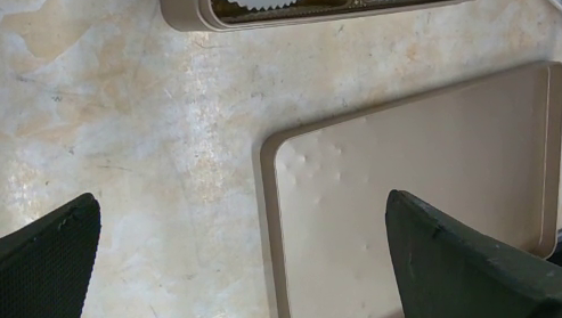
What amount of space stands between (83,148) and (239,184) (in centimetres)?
10.4

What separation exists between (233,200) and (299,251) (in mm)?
71

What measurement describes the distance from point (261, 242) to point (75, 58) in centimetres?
17.5

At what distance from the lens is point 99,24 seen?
25.6 centimetres

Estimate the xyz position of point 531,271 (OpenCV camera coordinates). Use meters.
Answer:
(0.044, 0.020, 0.090)

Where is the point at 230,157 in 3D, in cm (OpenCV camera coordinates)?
(-3.3, -0.1, 31.9)

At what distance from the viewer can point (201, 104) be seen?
0.979 ft

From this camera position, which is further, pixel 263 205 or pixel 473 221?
pixel 473 221

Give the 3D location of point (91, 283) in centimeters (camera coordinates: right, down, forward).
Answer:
(-11.3, 7.4, 28.7)

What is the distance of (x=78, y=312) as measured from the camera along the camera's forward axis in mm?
126

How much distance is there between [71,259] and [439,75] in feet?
1.147

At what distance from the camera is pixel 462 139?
436mm

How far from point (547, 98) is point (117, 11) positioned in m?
0.415

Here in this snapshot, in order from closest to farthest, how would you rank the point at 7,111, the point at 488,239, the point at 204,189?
the point at 488,239, the point at 7,111, the point at 204,189

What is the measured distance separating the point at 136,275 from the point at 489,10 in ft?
1.145

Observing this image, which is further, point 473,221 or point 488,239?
point 473,221

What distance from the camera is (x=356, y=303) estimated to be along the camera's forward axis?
1.343 ft

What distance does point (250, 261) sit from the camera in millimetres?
346

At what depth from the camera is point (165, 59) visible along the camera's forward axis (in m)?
0.280

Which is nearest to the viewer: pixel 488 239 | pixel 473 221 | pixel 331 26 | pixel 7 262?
pixel 7 262

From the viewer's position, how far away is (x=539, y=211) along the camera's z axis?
1.725 feet

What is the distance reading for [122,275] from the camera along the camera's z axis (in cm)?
29.7

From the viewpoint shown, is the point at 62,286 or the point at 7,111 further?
the point at 7,111
